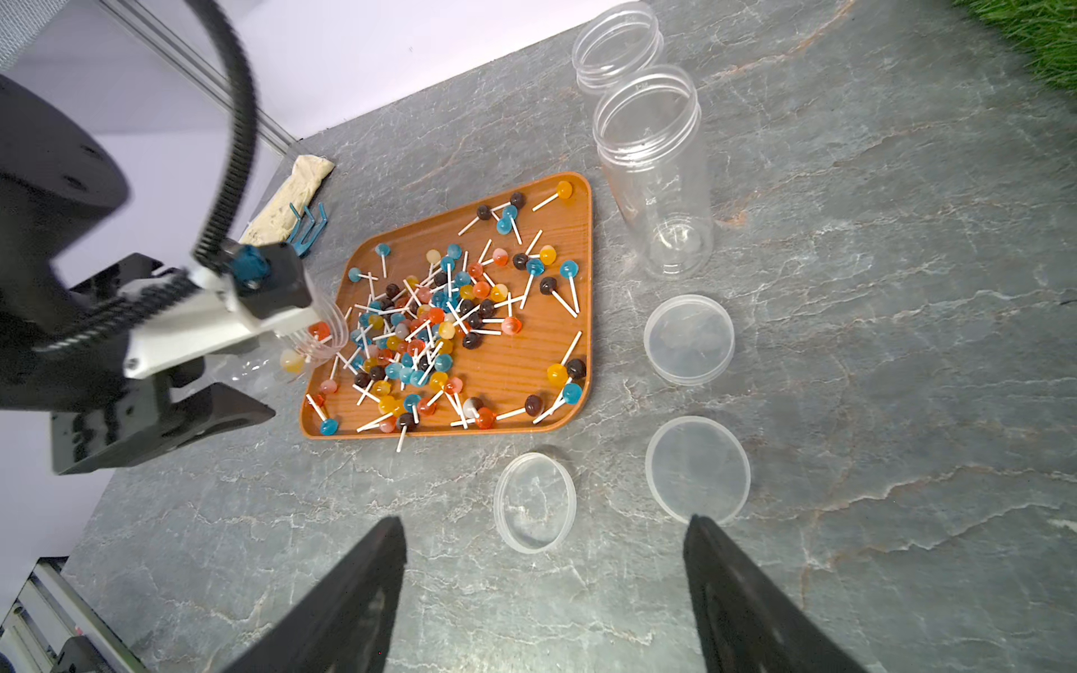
Q1. Can u tell how long the jar at pixel 652,148 is
A1. Around 13 centimeters long.

Q2. What is the true 3D distance from the orange tray at pixel 499,370 to the jar at pixel 652,148?
A2. My estimate is 19 centimeters.

Q3. Camera distance of the jar at pixel 652,148?
A3. It's 18 centimeters away.

Q4. I'd like to know the width of the jar at pixel 652,148.
A4. Approximately 5 centimeters.

Q5. How far into the scene is the orange tray, counting from the camera?
A5. That's 31 centimeters.

